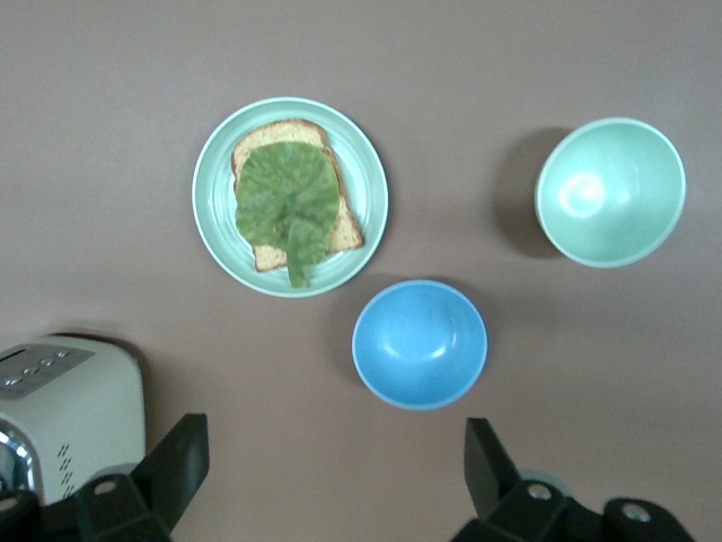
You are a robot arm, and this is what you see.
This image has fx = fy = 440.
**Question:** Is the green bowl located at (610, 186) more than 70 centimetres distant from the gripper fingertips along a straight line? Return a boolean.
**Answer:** false

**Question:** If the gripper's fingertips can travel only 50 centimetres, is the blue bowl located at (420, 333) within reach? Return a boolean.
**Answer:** true

